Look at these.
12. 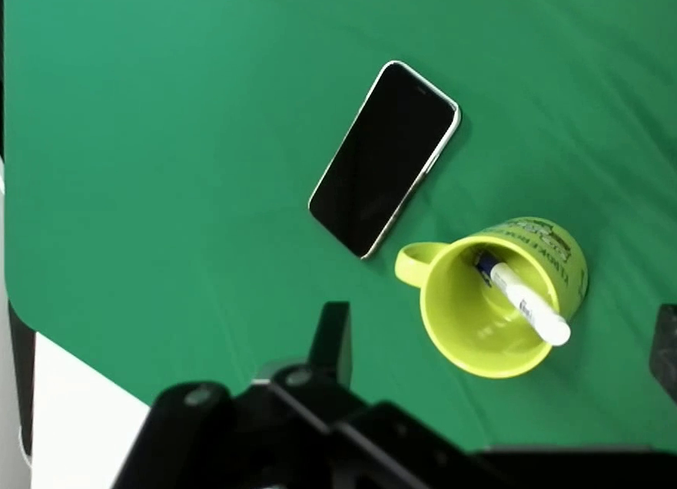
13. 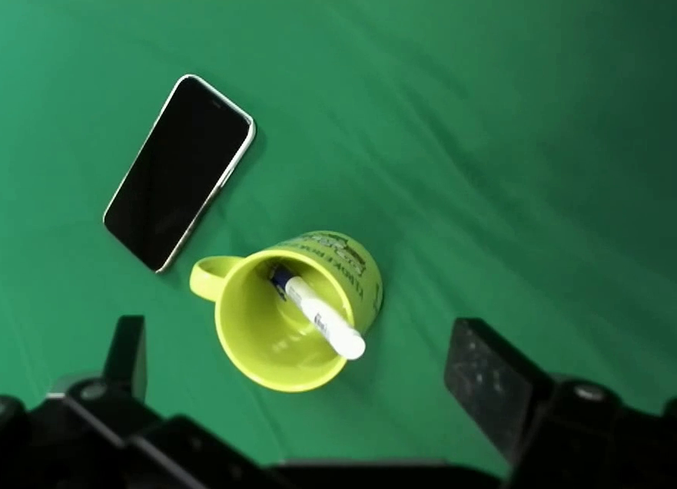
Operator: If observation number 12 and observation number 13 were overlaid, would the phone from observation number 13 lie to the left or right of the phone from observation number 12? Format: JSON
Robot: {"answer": "left"}
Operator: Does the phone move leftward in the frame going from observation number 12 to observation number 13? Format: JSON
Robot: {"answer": "yes"}
